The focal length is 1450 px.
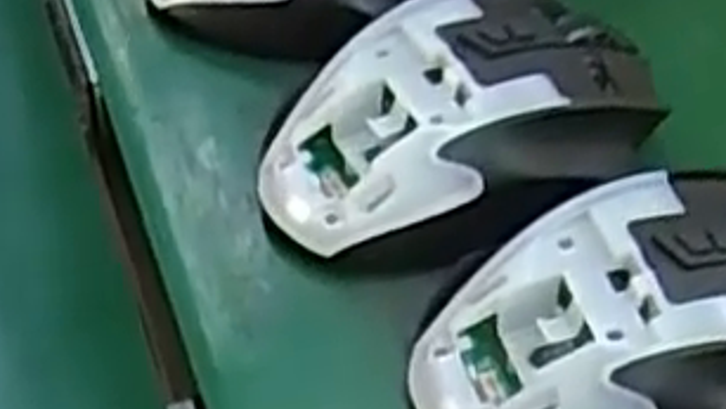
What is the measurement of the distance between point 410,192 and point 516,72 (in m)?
0.04

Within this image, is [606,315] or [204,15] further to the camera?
[204,15]

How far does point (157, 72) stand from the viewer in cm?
43.6

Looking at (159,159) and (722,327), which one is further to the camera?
(159,159)

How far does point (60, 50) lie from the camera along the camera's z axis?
44.7cm

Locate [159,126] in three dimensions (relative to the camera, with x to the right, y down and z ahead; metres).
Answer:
(-0.059, -0.023, 0.423)

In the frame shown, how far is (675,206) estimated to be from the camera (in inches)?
14.18

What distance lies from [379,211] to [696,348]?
0.09 meters

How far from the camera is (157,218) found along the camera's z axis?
40.4cm

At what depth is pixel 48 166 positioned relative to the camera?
16.47 inches

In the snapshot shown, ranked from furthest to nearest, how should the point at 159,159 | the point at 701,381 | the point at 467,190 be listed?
the point at 159,159 > the point at 467,190 > the point at 701,381

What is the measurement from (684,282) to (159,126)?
16.4 cm

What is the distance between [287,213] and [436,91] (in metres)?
0.05

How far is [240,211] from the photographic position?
398 mm

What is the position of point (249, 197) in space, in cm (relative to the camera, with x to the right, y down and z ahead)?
(-3.1, -0.2, 39.8)

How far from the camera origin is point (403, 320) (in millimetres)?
372

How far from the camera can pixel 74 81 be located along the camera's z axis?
1.452 feet

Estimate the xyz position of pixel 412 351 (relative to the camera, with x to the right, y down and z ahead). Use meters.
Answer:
(0.012, 0.036, 0.362)

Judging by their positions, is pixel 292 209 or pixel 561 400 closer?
pixel 561 400

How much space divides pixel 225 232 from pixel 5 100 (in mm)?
88

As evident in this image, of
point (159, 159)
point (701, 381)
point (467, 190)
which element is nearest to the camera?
point (701, 381)

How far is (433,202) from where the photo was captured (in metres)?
0.38
